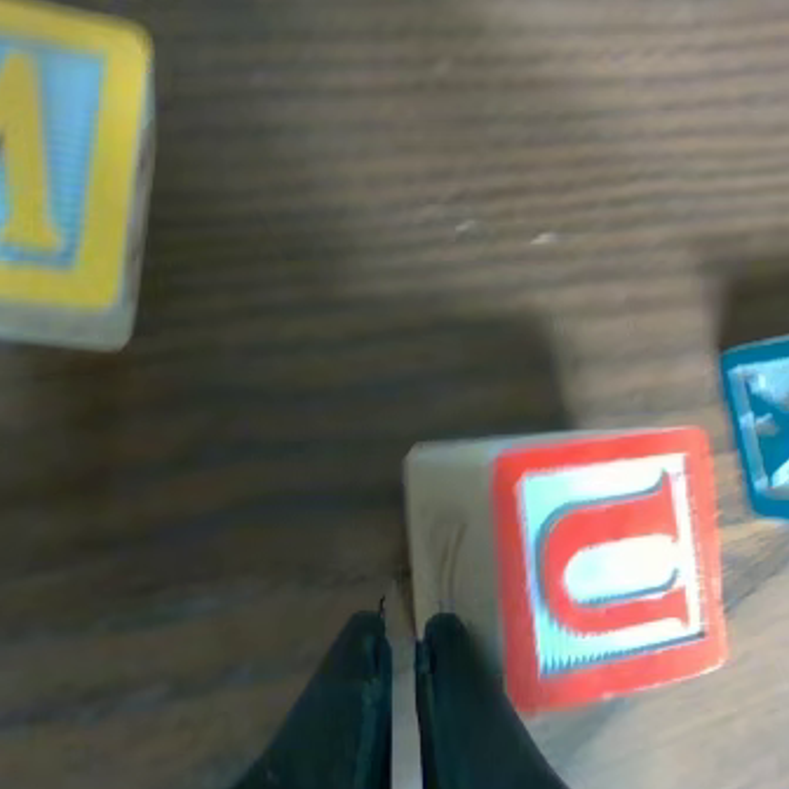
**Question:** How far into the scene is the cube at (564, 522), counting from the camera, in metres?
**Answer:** ~0.086 m.

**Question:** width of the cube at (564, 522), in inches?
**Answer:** ~1.6 in.

